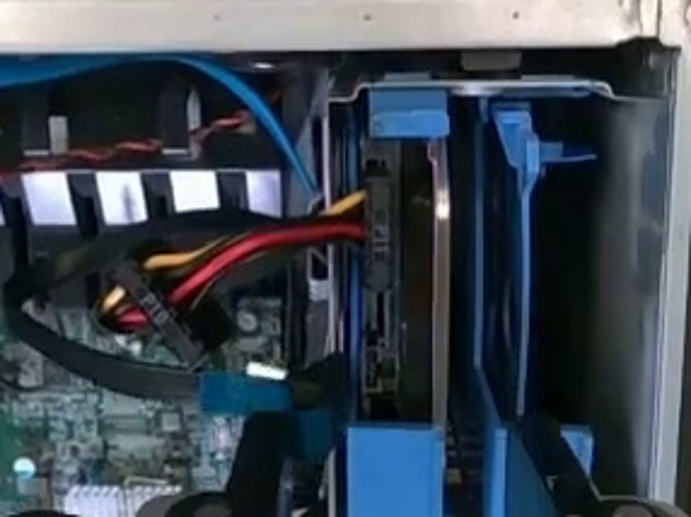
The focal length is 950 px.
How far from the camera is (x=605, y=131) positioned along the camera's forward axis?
22.8cm

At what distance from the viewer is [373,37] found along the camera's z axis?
17.8 centimetres

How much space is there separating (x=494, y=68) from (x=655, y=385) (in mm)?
76

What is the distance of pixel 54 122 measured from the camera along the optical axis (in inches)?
9.83

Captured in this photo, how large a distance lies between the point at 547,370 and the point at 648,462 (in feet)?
0.16

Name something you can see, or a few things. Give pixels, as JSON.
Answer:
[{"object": "blue cable", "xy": [20, 71]}]

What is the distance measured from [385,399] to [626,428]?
58 millimetres

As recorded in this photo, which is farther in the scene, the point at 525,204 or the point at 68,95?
the point at 68,95

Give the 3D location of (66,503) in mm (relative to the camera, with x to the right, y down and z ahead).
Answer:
(-106, 93, 368)

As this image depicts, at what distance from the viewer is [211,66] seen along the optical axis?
0.23 metres

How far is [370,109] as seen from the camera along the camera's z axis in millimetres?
196

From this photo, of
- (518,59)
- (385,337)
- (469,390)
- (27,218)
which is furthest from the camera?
(27,218)

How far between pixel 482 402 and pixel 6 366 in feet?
0.68

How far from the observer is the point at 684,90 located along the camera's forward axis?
18.1 cm

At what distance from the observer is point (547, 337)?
0.25 m

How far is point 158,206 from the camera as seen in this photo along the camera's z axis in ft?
0.87

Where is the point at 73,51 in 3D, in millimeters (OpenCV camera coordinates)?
(-53, -40, 181)

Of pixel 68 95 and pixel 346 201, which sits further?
pixel 68 95
